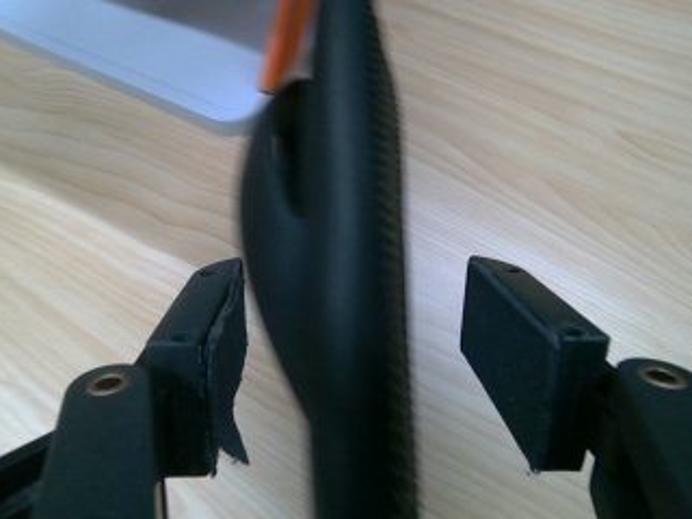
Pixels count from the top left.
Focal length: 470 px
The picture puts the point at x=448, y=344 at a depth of 0.227 m.
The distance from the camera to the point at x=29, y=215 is 0.254 m.
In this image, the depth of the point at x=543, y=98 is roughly 0.294 m.
